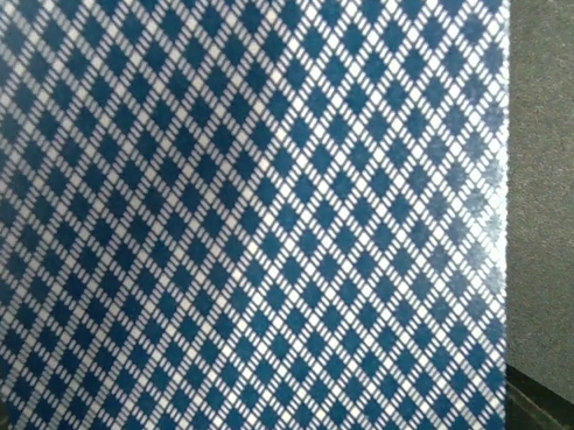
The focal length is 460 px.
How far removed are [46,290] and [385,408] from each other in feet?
0.162

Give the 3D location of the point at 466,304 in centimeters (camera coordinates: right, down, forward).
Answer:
(2.4, 1.2, 6.3)

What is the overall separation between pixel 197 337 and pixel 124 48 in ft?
0.126

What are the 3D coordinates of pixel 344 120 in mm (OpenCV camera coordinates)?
(7, -12, 57)

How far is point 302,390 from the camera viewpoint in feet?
0.210

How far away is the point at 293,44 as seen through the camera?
2.18 inches

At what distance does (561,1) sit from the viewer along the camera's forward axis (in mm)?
84

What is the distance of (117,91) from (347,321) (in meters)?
0.042

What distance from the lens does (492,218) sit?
6.1cm

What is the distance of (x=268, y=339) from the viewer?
62mm

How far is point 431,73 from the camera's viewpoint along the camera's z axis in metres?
0.056

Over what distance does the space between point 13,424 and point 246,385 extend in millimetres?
34

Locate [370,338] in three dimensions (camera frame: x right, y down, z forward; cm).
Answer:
(1.1, 1.7, 6.3)

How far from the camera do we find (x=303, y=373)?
63 millimetres

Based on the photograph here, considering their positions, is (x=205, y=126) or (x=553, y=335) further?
(x=553, y=335)

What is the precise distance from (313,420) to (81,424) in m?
0.033

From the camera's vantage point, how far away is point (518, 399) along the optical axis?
71 mm

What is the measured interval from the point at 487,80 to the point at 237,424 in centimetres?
5.7

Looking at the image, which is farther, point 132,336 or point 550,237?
point 550,237

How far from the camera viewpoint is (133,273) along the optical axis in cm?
6.0
